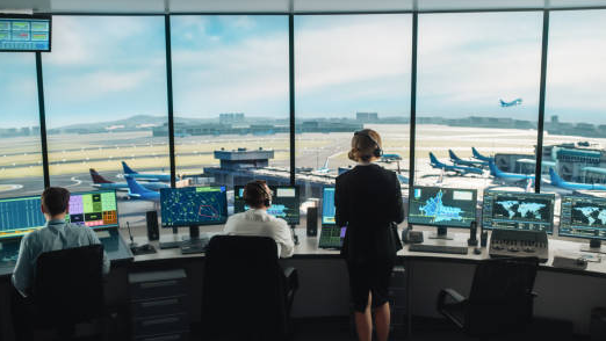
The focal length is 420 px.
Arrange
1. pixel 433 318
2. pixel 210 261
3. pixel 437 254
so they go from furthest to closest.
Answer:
1. pixel 433 318
2. pixel 437 254
3. pixel 210 261

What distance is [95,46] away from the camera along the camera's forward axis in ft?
14.3

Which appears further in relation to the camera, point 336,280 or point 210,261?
point 336,280

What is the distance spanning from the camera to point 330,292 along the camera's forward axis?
3.94 metres

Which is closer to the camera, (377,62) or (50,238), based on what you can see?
(50,238)

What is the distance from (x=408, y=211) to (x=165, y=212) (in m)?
2.10

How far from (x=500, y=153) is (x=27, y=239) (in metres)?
22.0

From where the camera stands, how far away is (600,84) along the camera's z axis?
430 centimetres

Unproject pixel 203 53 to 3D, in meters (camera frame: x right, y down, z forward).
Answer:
(-1.09, -1.28, 4.61)

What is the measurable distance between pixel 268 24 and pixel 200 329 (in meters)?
2.91

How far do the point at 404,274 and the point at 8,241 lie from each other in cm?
310

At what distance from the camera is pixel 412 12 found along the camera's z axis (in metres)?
3.96

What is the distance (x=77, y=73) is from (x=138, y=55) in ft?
2.21

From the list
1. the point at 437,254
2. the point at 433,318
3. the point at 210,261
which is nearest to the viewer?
the point at 210,261

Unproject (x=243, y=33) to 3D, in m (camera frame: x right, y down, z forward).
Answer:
(-0.62, -1.43, 4.38)

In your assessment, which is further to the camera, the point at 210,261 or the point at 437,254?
the point at 437,254

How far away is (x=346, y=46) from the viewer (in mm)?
4390

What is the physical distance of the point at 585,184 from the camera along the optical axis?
1602cm

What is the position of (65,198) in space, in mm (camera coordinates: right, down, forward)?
(-1514, 182, 2647)

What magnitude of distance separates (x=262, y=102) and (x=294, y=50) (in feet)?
2.46

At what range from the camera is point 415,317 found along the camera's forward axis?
12.8ft

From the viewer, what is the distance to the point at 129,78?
14.4 ft

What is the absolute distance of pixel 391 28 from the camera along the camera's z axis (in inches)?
159
